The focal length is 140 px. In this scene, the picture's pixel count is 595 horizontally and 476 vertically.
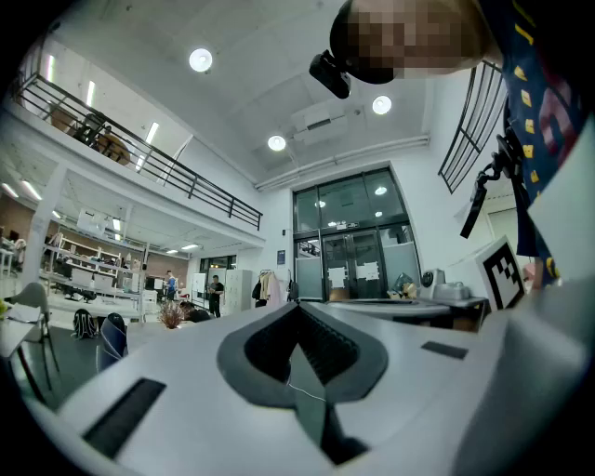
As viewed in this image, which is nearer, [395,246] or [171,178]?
[171,178]

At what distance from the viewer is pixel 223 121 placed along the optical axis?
11.357 feet

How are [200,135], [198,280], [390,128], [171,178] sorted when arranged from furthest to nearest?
[198,280]
[390,128]
[200,135]
[171,178]

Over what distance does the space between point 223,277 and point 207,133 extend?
18.010 ft

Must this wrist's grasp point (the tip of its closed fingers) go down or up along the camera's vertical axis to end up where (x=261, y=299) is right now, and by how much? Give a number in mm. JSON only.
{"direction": "down", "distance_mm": 1730}

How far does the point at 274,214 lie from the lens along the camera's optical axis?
5081 millimetres

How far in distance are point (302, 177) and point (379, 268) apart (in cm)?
396.2

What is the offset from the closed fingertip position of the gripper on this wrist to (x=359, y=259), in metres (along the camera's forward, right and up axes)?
(3.576, 1.710, -0.593)

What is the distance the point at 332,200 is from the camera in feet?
15.15

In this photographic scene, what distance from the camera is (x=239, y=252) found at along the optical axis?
17.536ft

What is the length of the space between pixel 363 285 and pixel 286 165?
5.06m

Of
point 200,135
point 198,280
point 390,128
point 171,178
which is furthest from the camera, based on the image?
point 198,280

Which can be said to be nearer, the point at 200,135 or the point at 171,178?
the point at 171,178

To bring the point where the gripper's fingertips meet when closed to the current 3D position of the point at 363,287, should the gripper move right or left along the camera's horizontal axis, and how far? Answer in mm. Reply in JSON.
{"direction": "right", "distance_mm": 1741}

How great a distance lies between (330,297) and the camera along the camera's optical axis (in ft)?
12.16

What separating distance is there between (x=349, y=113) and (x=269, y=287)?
5648 millimetres

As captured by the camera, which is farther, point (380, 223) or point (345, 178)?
point (345, 178)

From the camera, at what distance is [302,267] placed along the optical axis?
14.302ft

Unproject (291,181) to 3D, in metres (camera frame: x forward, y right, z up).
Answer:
(5.123, -0.217, 2.077)

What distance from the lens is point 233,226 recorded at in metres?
3.73

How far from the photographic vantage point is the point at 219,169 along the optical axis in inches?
151.49

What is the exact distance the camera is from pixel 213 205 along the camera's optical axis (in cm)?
343.1

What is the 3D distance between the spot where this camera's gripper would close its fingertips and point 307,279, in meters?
4.26

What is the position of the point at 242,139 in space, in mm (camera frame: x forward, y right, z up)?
(4212, -1933, 3408)

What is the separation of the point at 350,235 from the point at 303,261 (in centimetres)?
163.7

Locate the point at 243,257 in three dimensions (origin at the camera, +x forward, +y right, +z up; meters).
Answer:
(5.183, -2.074, -0.790)

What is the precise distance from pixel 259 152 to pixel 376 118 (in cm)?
423.7
